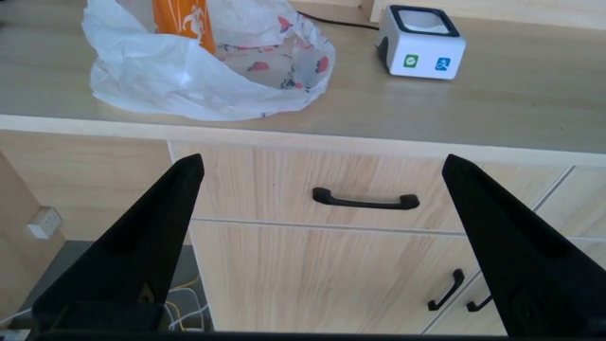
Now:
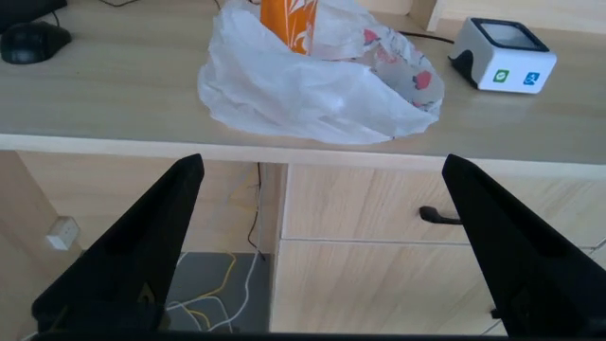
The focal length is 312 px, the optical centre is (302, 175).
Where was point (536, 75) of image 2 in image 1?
[447, 60]
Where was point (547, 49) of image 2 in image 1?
[458, 34]
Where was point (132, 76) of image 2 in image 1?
[44, 60]
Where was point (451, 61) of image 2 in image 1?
[377, 48]
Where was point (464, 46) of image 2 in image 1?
[384, 33]
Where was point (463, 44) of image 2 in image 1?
[383, 31]
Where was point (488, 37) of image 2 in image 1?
[399, 23]
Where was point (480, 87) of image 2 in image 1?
[392, 72]
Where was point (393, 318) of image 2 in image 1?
[329, 308]
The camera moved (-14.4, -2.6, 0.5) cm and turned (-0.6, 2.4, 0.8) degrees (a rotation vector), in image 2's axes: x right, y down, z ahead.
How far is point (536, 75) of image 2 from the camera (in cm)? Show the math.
Match in image 1: (447, 60)
Lens distortion: small
With the camera's turn undone = (447, 60) rotated by (0.6, -2.4, -0.8) degrees = (430, 57)
Disparity in x = 430 - 536 = -106 px
Pixels from centre = 430 - 302 = 128 px
Depth = (focal length * move right - pixels from centre * move ahead) / disparity = (312 * (-14.4) - 128 * 0.5) / (-106) = (-4492.8 - 64) / (-106) = -4556.8 / (-106) = 43.0 cm
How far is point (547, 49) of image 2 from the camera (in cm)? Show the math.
Match in image 1: (458, 34)
Lens distortion: small
With the camera's turn undone = (458, 34) rotated by (0.6, -2.4, -0.8) degrees = (441, 31)
Disparity in x = 441 - 547 = -106 px
Pixels from centre = 441 - 302 = 139 px
Depth = (focal length * move right - pixels from centre * move ahead) / disparity = (312 * (-14.4) - 139 * 0.5) / (-106) = (-4492.8 - 69.5) / (-106) = -4562.3 / (-106) = 43.0 cm
